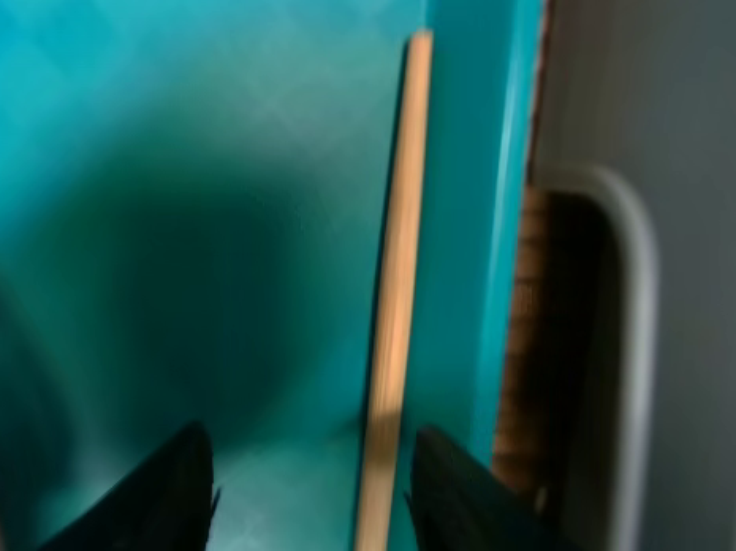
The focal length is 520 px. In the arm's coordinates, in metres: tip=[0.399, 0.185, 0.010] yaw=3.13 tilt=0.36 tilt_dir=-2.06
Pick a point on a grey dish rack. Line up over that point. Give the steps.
Grey dish rack: pixel (711, 219)
Where the gripper would land: (300, 425)
Offset right in the image ≈ 0.052 m
Offset up in the image ≈ 0.044 m
Image right, in the arm's axes = (cos(yaw), sin(yaw)) = (cos(3.13), sin(3.13)) = (-1.000, 0.012)
Image up, in the arm's axes = (-sin(yaw), cos(yaw)) = (-0.012, -1.000)
Move = offset right × image right + offset up × image up = 0.052 × (-1.000, 0.012) + 0.044 × (-0.012, -1.000) = (-0.053, -0.043) m
Goal = tip + move = (0.399, 0.185) + (-0.053, -0.043) = (0.346, 0.142) m
Distance to move = √((-0.053)² + (-0.043)²) = 0.068 m
Lined up before moving (within 0.02 m)? 0.068 ≥ 0.02, so no
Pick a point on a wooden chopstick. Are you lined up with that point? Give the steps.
Wooden chopstick: pixel (394, 266)
Where the gripper would land: (300, 425)
Offset right in the image ≈ 0.018 m
Offset up in the image ≈ 0.033 m
Image right, in the arm's axes = (cos(yaw), sin(yaw)) = (cos(3.13), sin(3.13)) = (-1.000, 0.012)
Image up, in the arm's axes = (-sin(yaw), cos(yaw)) = (-0.012, -1.000)
Move = offset right × image right + offset up × image up = 0.018 × (-1.000, 0.012) + 0.033 × (-0.012, -1.000) = (-0.018, -0.033) m
Goal = tip + move = (0.399, 0.185) + (-0.018, -0.033) = (0.381, 0.152) m
Distance to move = √((-0.018)² + (-0.033)²) = 0.038 m
Lined up (within 0.02 m)? 0.038 ≥ 0.02, so no
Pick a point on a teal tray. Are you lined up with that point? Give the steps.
Teal tray: pixel (127, 108)
Where the gripper would land: (300, 425)
Offset right in the image ≈ -0.033 m
Offset up in the image ≈ 0.063 m
Image right, in the arm's axes = (cos(yaw), sin(yaw)) = (cos(3.13), sin(3.13)) = (-1.000, 0.012)
Image up, in the arm's axes = (-sin(yaw), cos(yaw)) = (-0.012, -1.000)
Move = offset right × image right + offset up × image up = -0.033 × (-1.000, 0.012) + 0.063 × (-0.012, -1.000) = (0.032, -0.063) m
Goal = tip + move = (0.399, 0.185) + (0.032, -0.063) = (0.431, 0.122) m
Distance to move = √(0.032² + (-0.063)²) = 0.071 m
Lined up (within 0.02 m)? 0.071 ≥ 0.02, so no
